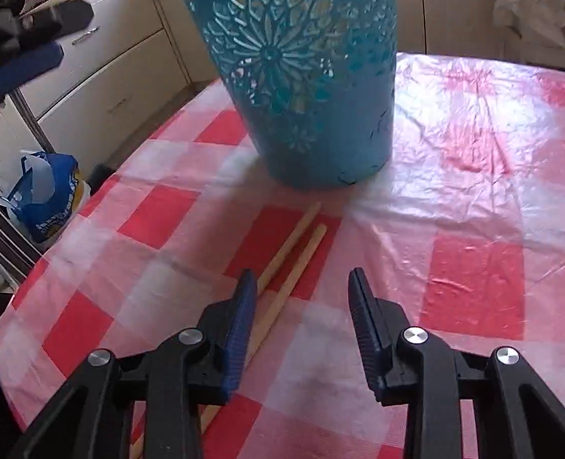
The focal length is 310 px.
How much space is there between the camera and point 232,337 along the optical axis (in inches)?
3.20

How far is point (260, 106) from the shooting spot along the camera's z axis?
158mm

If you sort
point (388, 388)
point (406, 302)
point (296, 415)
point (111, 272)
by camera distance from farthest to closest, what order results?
point (111, 272) > point (406, 302) > point (296, 415) > point (388, 388)

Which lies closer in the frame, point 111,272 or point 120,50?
point 111,272

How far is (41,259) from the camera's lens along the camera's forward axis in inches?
8.94

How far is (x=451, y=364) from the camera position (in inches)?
2.53

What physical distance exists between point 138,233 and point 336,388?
0.582ft

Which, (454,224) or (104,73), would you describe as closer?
(454,224)

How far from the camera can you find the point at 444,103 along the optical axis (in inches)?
9.05

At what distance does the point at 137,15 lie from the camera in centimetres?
101.3

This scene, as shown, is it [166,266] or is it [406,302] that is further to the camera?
[166,266]

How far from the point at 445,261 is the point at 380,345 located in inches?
3.65

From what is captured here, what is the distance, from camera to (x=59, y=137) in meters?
0.903

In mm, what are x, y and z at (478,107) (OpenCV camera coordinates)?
(171, -104, 216)

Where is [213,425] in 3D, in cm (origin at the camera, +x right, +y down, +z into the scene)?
(-3.4, 9.4, 12.4)

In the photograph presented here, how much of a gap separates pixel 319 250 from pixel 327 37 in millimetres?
112

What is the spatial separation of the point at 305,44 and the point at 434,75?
0.720ft

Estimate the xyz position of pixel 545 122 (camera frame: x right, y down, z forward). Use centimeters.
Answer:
(22.4, -8.7, 18.1)

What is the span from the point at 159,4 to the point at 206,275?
4.823 feet

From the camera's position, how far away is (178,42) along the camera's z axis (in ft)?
4.007

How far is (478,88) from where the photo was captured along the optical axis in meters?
0.232

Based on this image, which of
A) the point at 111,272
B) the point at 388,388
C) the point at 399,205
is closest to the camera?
the point at 388,388

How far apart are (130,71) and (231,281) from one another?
1318 mm
